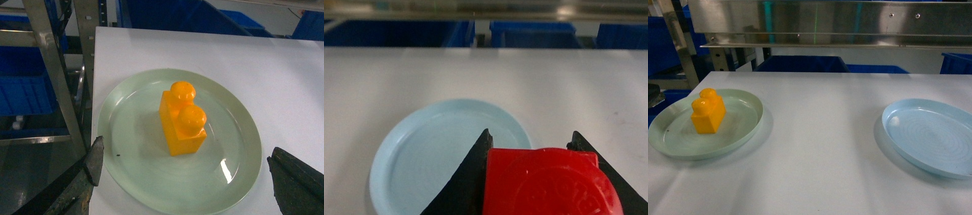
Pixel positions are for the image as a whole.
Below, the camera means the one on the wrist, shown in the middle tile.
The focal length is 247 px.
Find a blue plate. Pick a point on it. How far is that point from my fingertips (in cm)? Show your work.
Where the fingertips would meet: pixel (530, 138), depth ≈ 10.1 cm
Blue plate: pixel (423, 163), depth ≈ 29.8 cm
Forward = object depth − fingertip depth = 29.8 − 10.1 = 19.7 cm
Right of the fingertips ≈ -11.1 cm
Down from the fingertips ≈ 7.6 cm
Straight-line distance = √(forward² + right² + down²) = √(19.7² + (-11.1)² + 7.6²) = 23.9 cm
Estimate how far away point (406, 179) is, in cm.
28.2
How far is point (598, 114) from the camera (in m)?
0.38
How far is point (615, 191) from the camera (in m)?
0.06
